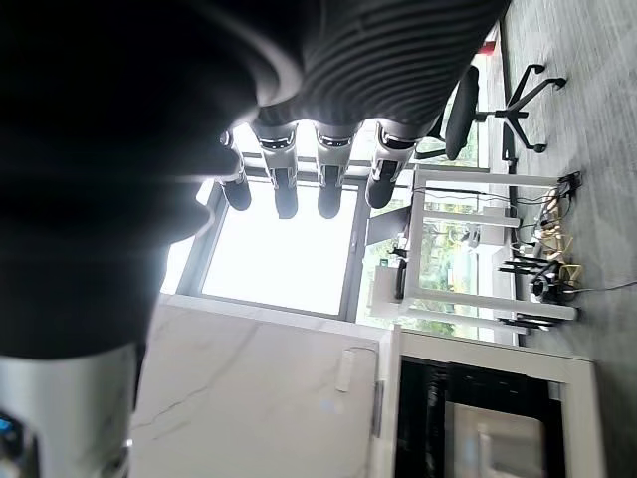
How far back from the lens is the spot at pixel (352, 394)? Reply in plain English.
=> Roughly 169 cm from the viewpoint.
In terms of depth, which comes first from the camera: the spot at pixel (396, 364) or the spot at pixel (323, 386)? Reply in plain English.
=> That's the spot at pixel (396, 364).
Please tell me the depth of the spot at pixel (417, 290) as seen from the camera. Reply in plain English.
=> About 139 cm from the camera.
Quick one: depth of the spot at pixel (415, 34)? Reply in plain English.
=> 6 cm from the camera.
